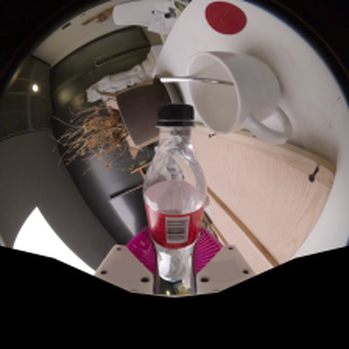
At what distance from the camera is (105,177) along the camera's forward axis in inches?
95.71

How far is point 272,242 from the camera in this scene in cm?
21.3

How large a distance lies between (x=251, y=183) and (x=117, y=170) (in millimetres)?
2561

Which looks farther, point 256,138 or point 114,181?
point 114,181

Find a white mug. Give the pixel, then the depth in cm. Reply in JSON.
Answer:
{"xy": [237, 86], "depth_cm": 7.8}

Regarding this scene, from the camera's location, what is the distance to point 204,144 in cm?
39.2

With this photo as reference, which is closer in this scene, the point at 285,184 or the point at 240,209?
the point at 285,184

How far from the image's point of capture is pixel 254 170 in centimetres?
21.7

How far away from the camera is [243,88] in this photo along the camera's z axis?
0.080 metres

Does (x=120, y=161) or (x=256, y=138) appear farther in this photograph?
(x=120, y=161)

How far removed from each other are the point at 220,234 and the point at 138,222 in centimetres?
264.6

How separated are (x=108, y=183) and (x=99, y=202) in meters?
0.515

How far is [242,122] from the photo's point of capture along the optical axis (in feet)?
0.334

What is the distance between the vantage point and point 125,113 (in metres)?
0.373

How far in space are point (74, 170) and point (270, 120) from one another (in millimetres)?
3004

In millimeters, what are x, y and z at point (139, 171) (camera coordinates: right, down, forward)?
(-699, -31, 2592)

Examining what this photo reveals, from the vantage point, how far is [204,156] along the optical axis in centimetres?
43.7

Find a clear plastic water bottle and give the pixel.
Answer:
(175, 190)

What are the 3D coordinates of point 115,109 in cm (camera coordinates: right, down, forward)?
(-21.9, -23.6, 42.8)

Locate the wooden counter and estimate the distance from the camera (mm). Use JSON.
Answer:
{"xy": [257, 195], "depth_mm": 232}
